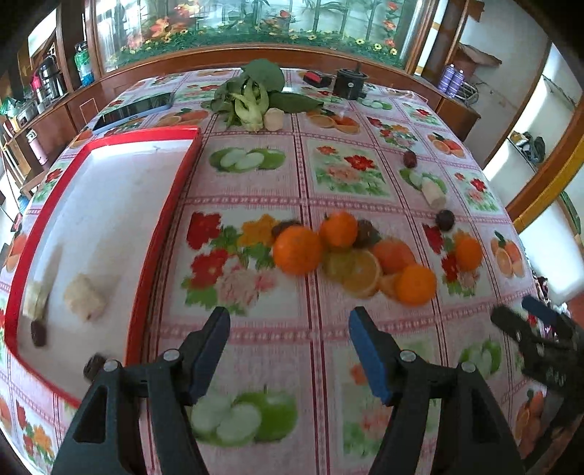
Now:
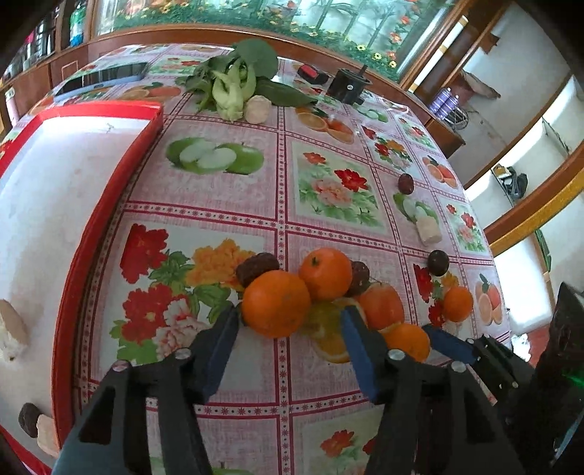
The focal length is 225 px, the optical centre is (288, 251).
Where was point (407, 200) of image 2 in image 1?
[413, 173]
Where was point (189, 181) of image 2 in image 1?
[232, 179]
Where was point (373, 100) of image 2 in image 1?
[377, 91]
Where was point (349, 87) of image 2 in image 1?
[350, 84]
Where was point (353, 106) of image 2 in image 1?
[357, 101]
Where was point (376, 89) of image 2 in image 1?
[384, 79]
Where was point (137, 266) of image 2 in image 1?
[200, 239]
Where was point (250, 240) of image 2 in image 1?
[282, 213]
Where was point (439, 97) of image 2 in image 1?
[445, 75]
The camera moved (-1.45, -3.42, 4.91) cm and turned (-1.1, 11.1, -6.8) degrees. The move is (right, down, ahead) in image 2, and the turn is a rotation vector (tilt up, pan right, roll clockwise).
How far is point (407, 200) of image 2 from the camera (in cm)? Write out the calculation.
Same point in image 1: (413, 173)
Lens distortion: too large to triangulate
Depth ≈ 24.9 cm
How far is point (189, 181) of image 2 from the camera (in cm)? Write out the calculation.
Same point in image 1: (232, 179)
Lens distortion: too large to triangulate
Depth ≈ 15.3 cm
